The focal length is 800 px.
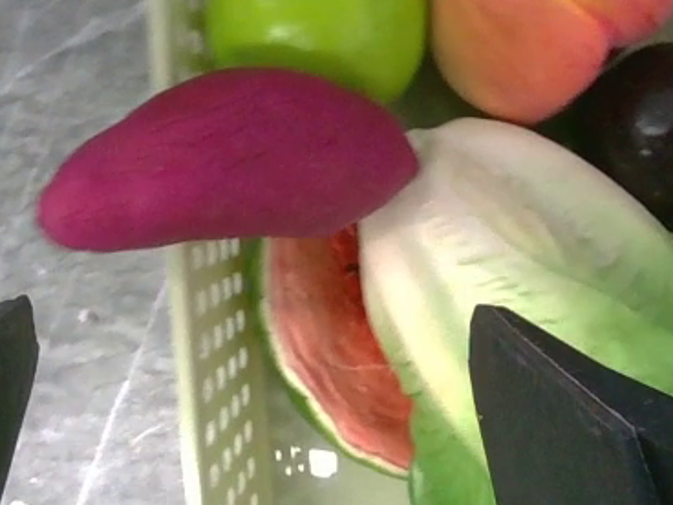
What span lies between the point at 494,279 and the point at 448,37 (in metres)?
0.082

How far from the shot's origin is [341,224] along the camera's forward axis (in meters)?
0.238

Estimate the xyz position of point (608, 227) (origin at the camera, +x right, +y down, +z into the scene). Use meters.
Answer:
(0.083, -0.008, 0.250)

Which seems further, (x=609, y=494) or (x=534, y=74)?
(x=534, y=74)

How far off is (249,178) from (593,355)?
0.349ft

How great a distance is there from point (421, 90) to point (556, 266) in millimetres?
113

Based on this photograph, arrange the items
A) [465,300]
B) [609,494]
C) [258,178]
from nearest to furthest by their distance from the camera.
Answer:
[609,494] < [258,178] < [465,300]

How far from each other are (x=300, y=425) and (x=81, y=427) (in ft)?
0.325

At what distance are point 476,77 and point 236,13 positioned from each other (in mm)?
81

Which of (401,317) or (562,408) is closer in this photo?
(562,408)

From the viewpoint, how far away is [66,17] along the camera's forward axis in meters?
0.330

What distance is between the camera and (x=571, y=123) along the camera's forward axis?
27.9cm

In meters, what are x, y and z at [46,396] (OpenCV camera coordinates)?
(-0.130, 0.064, 0.349)

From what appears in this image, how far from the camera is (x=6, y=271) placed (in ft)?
1.129

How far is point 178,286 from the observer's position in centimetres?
25.0

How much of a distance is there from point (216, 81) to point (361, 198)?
0.054 m

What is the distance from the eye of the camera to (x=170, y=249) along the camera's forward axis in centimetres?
24.7

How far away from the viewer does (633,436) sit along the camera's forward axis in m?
0.086

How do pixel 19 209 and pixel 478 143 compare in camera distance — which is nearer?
pixel 478 143

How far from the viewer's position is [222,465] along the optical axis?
10.98 inches

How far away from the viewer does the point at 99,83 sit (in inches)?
13.05

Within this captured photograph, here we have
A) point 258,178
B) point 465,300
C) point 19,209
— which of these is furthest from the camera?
point 19,209

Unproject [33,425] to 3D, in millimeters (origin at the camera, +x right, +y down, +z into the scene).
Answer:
(-136, 78, 350)
